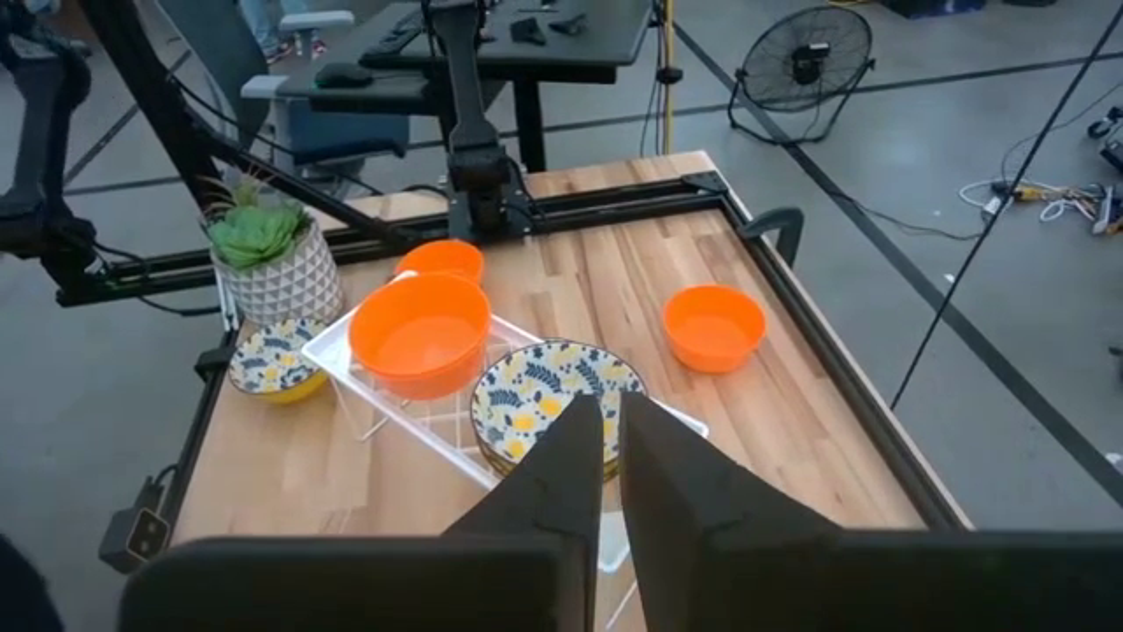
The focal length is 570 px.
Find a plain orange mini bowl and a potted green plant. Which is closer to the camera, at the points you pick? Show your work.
Plain orange mini bowl: pixel (423, 318), depth ≈ 53.2 cm
Potted green plant: pixel (271, 255), depth ≈ 67.3 cm
Comparison: 53.2 < 67.3
Answer: plain orange mini bowl
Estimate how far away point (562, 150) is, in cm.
275.6
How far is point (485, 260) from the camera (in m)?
0.85
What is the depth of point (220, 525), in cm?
57.0
